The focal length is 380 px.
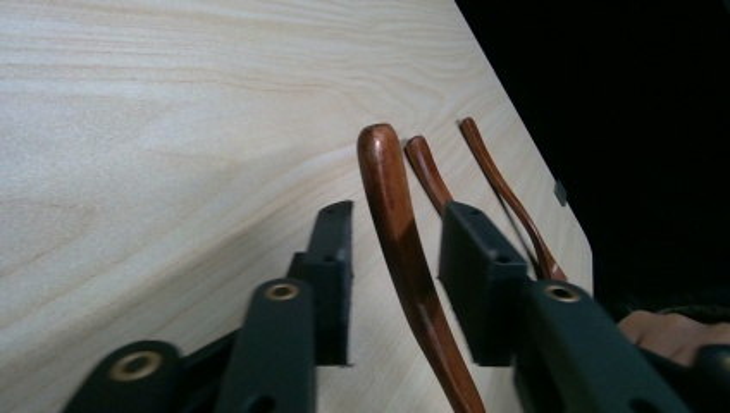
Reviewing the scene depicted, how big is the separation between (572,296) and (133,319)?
0.086m

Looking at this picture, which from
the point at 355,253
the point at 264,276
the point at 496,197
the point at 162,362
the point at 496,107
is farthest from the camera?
the point at 496,107

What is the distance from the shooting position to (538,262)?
0.905ft

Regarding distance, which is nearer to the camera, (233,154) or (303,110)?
(233,154)

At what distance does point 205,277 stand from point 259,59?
88 millimetres

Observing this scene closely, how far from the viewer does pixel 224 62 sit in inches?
4.99

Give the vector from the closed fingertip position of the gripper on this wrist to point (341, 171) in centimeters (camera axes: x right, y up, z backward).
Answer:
(-1.9, 2.2, -3.7)

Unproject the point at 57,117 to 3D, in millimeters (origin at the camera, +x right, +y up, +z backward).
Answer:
(-69, 20, -83)

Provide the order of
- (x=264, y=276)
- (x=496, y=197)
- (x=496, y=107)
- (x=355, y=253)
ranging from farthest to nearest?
(x=496, y=107) > (x=496, y=197) > (x=355, y=253) > (x=264, y=276)

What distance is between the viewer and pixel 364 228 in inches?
5.74

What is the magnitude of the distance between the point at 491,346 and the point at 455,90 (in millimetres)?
260

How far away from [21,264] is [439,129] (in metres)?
0.217

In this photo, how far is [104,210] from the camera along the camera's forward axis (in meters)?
0.082

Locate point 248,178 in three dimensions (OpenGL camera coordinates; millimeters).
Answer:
(-36, 9, -115)

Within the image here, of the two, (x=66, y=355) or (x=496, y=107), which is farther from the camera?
(x=496, y=107)

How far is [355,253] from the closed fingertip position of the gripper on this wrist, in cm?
2.8

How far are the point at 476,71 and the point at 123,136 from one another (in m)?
0.352

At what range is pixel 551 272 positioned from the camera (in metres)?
0.261

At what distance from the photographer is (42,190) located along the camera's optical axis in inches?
2.96

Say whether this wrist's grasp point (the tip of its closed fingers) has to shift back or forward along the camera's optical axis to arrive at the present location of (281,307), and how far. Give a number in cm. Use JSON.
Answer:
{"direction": "back", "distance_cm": 5.2}

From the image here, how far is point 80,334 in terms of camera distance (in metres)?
0.071

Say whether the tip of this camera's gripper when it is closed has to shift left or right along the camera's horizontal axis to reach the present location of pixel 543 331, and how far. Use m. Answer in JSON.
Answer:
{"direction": "right", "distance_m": 0.019}

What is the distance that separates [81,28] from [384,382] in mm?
133

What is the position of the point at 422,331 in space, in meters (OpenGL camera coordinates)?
(0.014, -0.031, -0.092)

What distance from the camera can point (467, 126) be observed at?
269 mm

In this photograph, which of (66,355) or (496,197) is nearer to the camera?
(66,355)

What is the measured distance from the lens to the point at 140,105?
98mm
